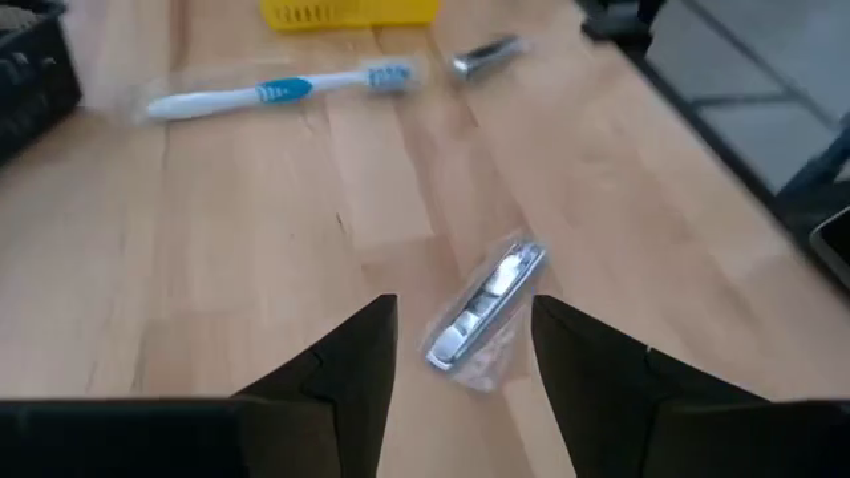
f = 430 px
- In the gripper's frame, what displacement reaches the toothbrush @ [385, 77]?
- Left by 3.9 centimeters, up by 6.2 centimeters, forward by 20.4 centimeters
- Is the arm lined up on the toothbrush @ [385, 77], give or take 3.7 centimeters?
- No
